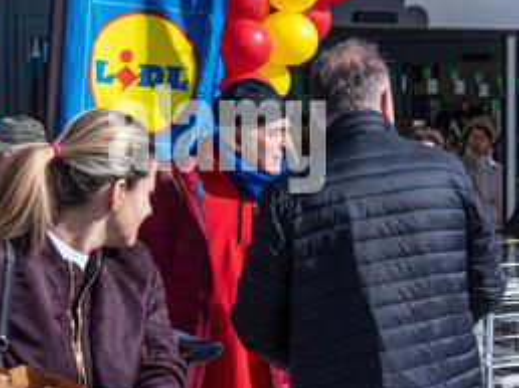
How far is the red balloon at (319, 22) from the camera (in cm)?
591.8
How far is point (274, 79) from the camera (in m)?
5.816
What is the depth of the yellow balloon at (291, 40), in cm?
564.5
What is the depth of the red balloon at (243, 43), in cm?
544.1
